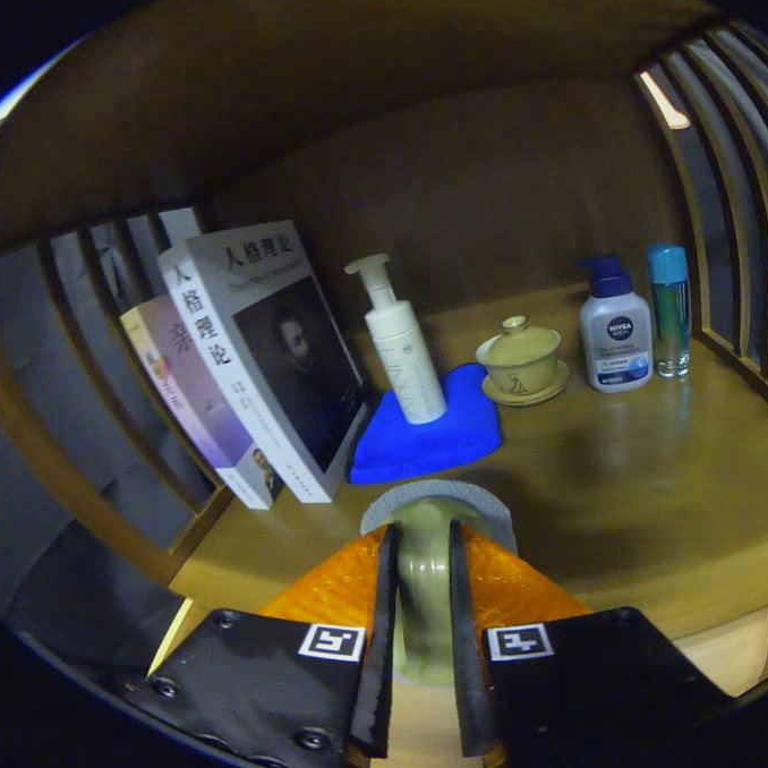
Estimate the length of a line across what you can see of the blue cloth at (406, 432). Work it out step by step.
Actual size ≈ 12.7 cm
Opposite edges: (357, 447), (494, 406)
Apparent size = √((494 − 357)² + (447 − 406)²) = 143 px
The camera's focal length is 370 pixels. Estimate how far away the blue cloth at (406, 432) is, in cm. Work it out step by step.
Depth = focal length × actual size ÷ apparent size = 370 × 12.7 ÷ 143 = 32.9 cm
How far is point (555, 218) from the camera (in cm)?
32.9
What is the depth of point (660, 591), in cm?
13.8
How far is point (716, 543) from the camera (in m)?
0.147
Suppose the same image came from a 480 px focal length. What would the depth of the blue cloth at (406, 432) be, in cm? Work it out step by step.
Depth = focal length × actual size ÷ apparent size = 480 × 12.7 ÷ 143 = 42.6 cm
